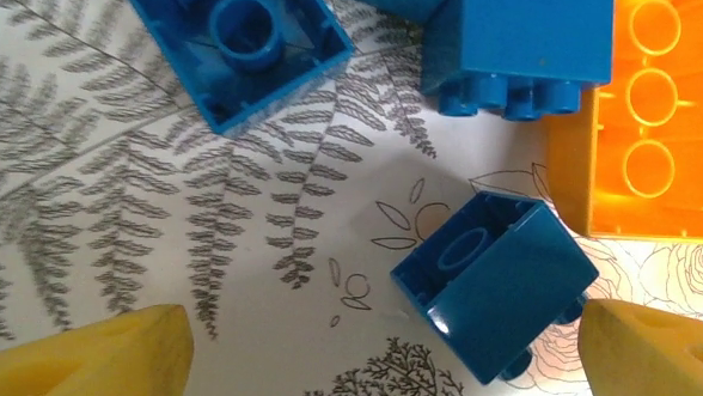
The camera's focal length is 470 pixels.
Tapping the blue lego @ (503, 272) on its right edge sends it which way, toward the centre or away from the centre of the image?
toward the centre
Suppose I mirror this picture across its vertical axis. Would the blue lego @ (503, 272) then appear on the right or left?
left
